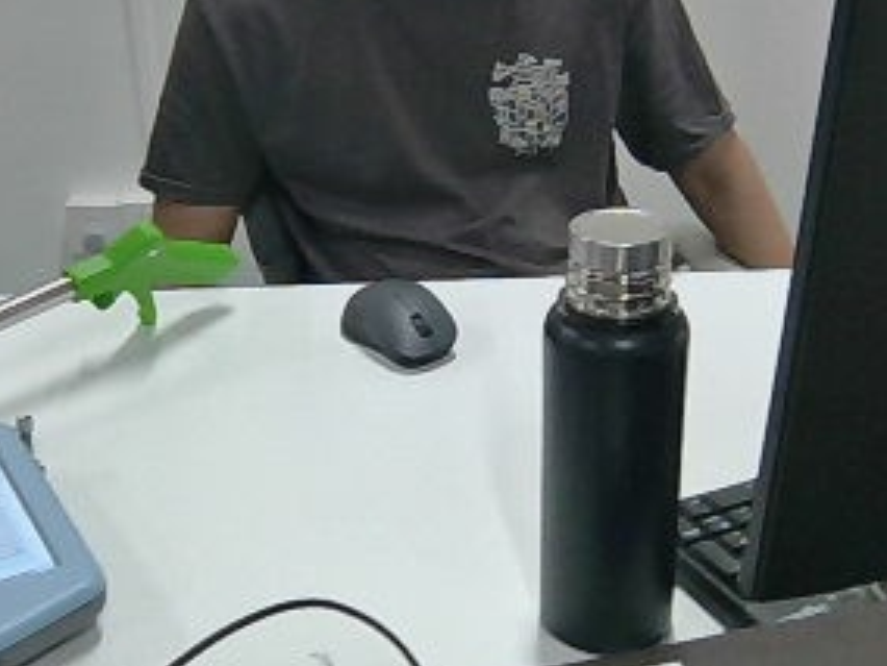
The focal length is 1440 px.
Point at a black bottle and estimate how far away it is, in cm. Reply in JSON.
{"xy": [613, 398], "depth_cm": 67.7}
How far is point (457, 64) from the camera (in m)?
1.36
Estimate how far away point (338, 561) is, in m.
0.83
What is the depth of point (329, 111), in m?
1.36
